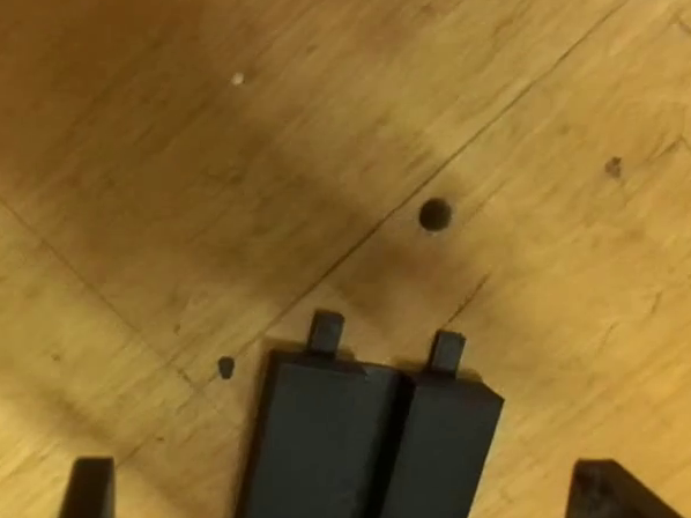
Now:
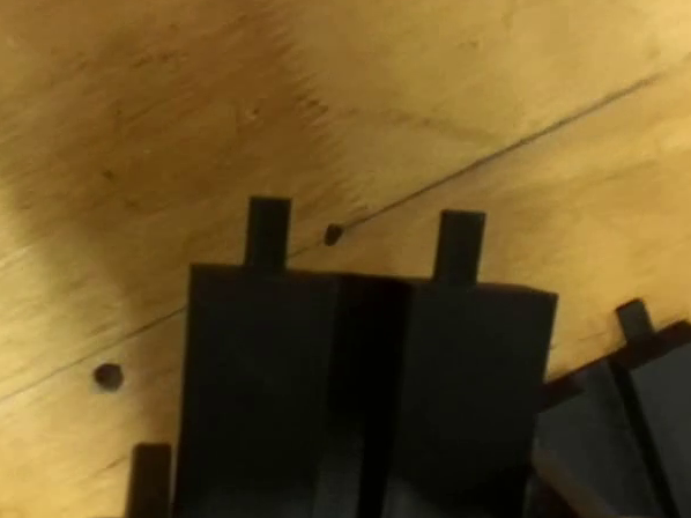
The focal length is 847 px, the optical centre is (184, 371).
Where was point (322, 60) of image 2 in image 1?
out of view
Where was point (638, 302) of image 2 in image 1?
out of view
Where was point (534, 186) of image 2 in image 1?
out of view
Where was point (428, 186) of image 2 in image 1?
out of view
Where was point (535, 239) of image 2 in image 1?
out of view
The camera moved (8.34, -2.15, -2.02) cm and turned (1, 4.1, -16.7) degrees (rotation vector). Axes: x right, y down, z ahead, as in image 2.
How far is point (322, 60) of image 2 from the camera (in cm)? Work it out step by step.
In image 1: out of view, so can't triangulate
Estimated depth ≈ 22.9 cm
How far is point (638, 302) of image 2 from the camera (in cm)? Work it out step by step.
In image 1: out of view, so can't triangulate
Estimated depth ≈ 25.2 cm
